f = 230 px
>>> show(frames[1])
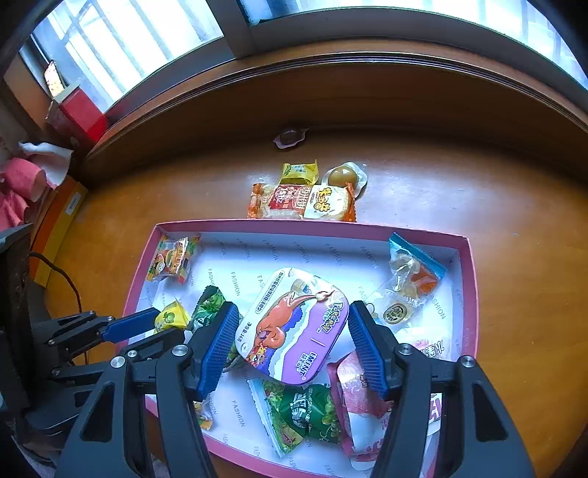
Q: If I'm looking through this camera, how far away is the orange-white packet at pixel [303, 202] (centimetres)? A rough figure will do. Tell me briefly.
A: 18 cm or so.
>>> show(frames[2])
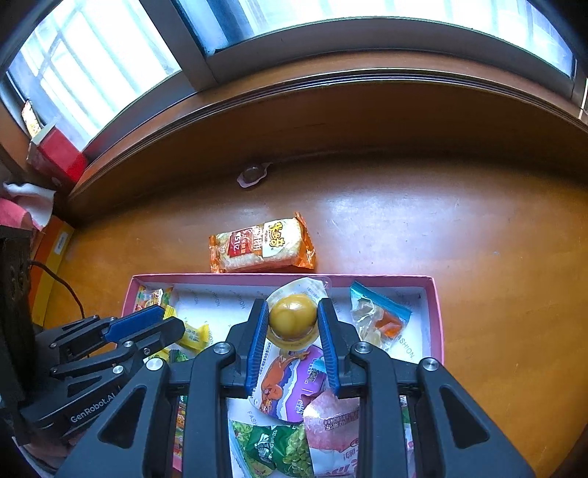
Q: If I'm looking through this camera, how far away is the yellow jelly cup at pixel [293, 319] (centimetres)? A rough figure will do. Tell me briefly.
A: Its depth is about 12 cm.
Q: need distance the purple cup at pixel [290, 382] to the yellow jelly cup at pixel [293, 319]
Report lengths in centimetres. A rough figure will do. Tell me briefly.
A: Around 6 cm.
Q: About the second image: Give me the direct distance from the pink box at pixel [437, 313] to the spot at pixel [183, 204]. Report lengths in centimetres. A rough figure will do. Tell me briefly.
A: The distance is about 31 cm.
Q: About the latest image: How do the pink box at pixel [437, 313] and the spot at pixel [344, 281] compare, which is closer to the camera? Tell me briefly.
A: the pink box at pixel [437, 313]
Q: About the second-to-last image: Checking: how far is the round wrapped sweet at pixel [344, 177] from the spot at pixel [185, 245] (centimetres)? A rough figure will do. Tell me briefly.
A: I get 16 cm.
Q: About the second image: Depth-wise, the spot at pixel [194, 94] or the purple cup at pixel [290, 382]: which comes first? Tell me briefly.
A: Going with the purple cup at pixel [290, 382].
